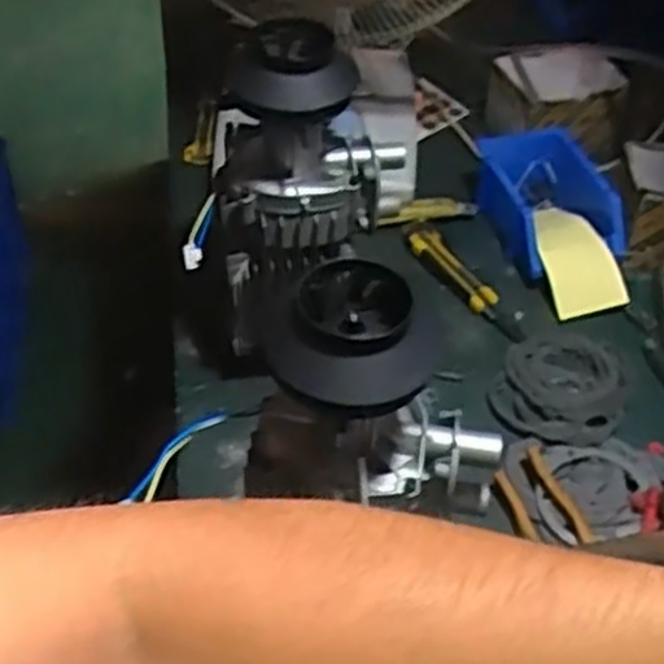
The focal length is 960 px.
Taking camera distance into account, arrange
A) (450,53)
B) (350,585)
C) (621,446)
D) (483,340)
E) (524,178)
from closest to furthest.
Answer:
(350,585), (621,446), (483,340), (524,178), (450,53)

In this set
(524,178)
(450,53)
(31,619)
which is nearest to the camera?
(31,619)

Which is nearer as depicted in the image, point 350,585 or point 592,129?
point 350,585

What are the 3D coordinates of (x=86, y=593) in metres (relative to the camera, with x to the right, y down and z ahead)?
(-0.063, 0.067, 0.246)

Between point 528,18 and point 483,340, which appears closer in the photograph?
point 483,340

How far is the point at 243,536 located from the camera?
0.269m

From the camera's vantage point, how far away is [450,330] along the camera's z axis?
1.036 m

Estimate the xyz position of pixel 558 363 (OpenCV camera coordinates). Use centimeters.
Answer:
(23.1, 3.2, 98.3)

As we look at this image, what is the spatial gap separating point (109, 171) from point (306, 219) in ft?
5.011

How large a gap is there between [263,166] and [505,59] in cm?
50.1

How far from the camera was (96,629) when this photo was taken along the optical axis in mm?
246

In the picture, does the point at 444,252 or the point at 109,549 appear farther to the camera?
the point at 444,252

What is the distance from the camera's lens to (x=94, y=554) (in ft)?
0.827

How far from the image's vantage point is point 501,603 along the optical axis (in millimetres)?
278

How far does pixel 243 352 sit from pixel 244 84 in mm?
266

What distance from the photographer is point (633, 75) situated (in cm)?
114.3

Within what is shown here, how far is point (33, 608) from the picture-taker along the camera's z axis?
0.771 feet

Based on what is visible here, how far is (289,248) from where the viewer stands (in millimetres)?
824

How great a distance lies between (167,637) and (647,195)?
87.8cm

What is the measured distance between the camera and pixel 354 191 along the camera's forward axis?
2.668 ft

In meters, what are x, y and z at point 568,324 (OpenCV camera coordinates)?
(0.250, -0.008, 1.015)

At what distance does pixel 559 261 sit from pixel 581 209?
0.115m

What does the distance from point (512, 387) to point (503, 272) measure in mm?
176
